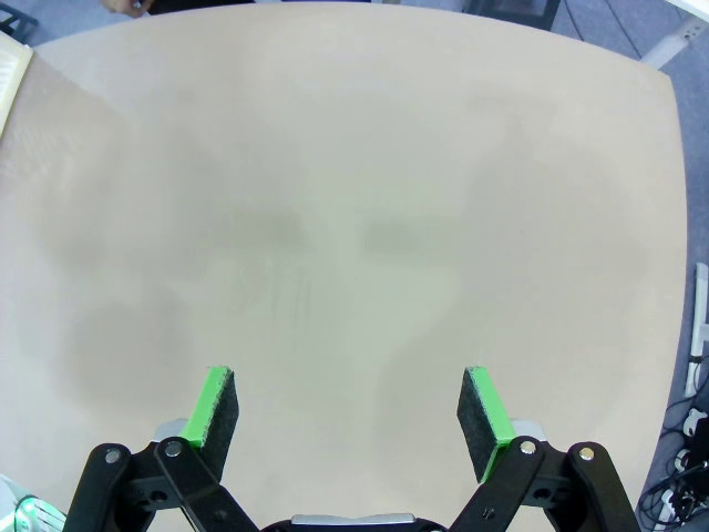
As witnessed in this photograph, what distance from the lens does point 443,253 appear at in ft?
1.041

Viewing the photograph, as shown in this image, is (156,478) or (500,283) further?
(500,283)

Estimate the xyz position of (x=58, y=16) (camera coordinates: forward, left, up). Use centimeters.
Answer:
(135.9, 157.7, 136.6)

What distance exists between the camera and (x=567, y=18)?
1183 mm

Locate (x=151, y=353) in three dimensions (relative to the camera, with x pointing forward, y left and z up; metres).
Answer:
(0.331, 0.188, -0.072)

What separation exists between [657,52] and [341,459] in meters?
0.912

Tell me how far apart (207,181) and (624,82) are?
16.55 inches

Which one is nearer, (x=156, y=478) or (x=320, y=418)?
(x=156, y=478)

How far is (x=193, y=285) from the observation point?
0.330 m

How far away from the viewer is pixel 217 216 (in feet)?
1.086

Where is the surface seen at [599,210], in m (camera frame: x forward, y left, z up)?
(0.309, -0.216, 0.057)

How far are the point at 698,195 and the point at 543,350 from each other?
4.694 feet

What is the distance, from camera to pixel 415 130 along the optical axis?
1.058 feet

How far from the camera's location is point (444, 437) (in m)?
0.311

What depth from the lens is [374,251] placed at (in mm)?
321

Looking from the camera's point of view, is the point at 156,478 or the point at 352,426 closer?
the point at 156,478

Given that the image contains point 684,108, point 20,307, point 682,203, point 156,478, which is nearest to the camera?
point 156,478

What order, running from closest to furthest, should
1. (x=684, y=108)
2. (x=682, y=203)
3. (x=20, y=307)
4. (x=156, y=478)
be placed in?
(x=156, y=478)
(x=682, y=203)
(x=20, y=307)
(x=684, y=108)

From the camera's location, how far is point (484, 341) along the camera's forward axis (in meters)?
0.312

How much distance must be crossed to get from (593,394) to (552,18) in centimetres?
133.0

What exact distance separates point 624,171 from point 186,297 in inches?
16.37

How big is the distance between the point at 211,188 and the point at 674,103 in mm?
483

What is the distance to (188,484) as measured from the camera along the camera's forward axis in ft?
0.243
